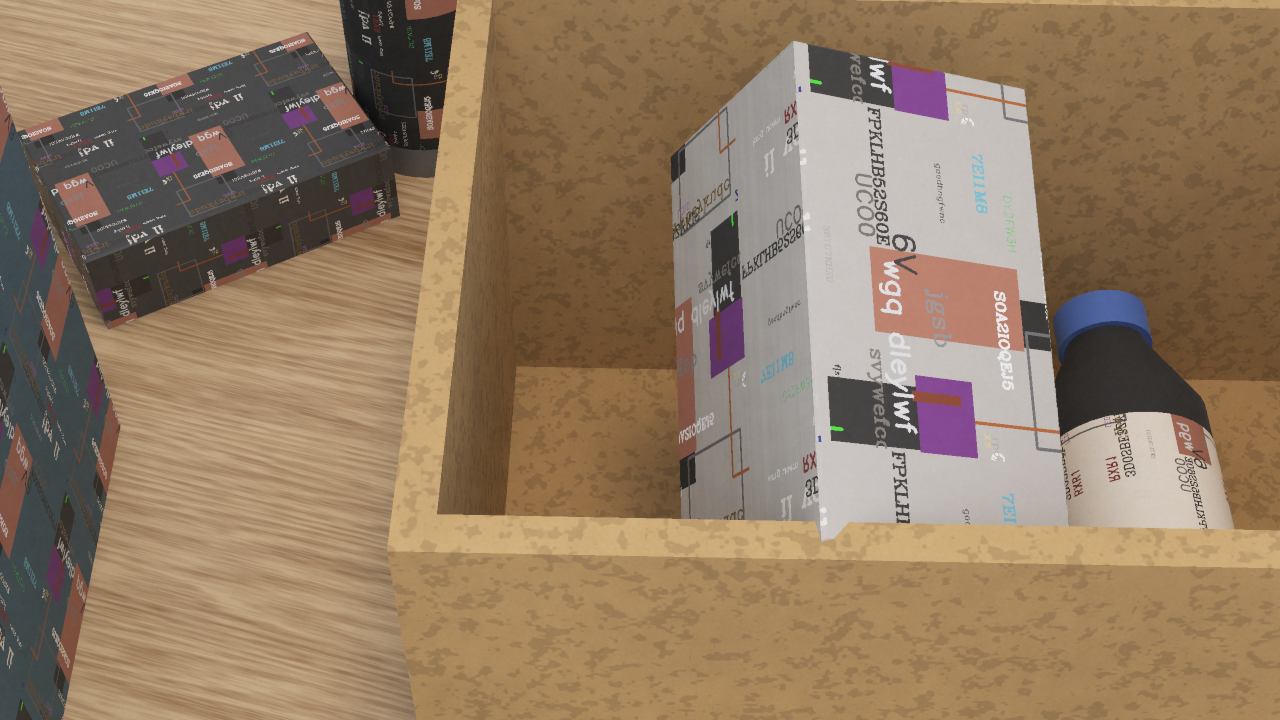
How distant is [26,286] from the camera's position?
19.81 inches

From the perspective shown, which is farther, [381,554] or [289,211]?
[289,211]

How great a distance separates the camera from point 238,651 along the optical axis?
547mm

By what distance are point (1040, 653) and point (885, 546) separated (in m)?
0.055

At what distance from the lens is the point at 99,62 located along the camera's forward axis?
0.727 metres

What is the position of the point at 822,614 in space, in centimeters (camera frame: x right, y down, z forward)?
(4.1, 5.7, 38.7)

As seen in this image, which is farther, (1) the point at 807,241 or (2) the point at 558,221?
(2) the point at 558,221

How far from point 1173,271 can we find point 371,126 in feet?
0.967

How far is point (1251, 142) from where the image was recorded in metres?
0.532

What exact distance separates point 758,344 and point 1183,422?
17.0cm

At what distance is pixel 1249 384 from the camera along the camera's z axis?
62.0 cm

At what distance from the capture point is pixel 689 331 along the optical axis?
44.8 cm

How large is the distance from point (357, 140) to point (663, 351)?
14.2 cm

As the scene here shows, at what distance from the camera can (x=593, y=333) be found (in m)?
0.606

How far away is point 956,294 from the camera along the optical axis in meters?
0.408

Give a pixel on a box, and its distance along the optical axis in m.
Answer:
(210, 177), 0.631 m

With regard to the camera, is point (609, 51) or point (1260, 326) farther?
point (1260, 326)

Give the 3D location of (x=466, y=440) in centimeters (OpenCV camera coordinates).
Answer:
(-4.4, 2.1, 44.0)
